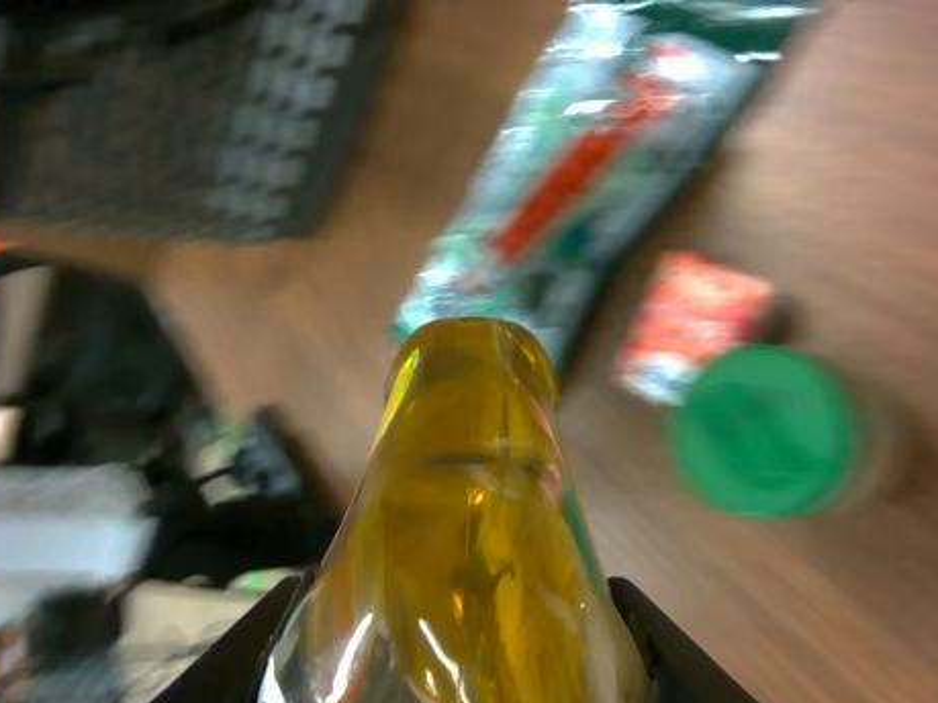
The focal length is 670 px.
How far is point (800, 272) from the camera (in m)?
0.318
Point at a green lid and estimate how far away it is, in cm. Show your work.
Position in the image: (765, 430)
Edge pixels: (765, 346), (765, 516)
Apparent size = 516 − 346 = 170 px
Real size ≈ 6.2 cm
Distance = focal length × real size / apparent size = 670 × 6.2 / 170 = 24.4 cm
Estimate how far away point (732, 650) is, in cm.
32.4
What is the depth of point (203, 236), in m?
0.569
